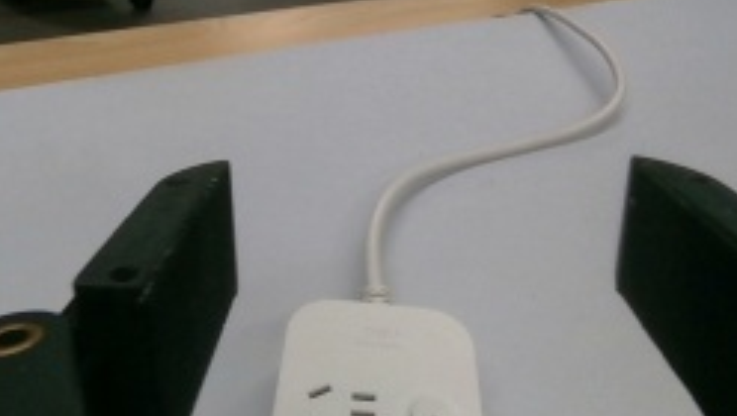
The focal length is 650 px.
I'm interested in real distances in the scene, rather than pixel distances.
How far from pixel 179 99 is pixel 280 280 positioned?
0.155m

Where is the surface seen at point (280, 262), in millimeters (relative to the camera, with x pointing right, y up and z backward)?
(-40, -24, -292)

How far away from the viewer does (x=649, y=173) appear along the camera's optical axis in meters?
0.096

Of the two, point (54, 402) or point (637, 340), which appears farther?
point (637, 340)

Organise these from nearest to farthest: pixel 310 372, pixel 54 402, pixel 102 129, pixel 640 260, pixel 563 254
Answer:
1. pixel 54 402
2. pixel 640 260
3. pixel 310 372
4. pixel 563 254
5. pixel 102 129

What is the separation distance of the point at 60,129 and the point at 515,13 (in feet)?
1.170

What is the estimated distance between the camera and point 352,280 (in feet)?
0.948

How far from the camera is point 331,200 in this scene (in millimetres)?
328

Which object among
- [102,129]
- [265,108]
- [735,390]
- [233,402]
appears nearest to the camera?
[735,390]

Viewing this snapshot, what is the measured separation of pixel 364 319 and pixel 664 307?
0.494 feet

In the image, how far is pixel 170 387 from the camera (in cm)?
7.8

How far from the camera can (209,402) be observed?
0.781ft

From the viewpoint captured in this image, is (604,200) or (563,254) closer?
(563,254)

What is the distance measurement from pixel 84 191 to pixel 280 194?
0.314 ft

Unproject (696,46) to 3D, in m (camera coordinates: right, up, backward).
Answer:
(0.263, 0.130, -0.511)

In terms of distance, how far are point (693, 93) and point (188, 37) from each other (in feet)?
1.198

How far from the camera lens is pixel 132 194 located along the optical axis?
315mm

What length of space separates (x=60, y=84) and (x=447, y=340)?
0.285 meters

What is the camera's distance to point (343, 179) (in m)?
0.341

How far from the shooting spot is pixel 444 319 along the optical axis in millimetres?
239

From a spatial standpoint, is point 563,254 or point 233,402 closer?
point 233,402

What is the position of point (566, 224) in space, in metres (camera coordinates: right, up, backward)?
(0.101, -0.008, -0.333)

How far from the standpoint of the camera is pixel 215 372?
24.7 cm
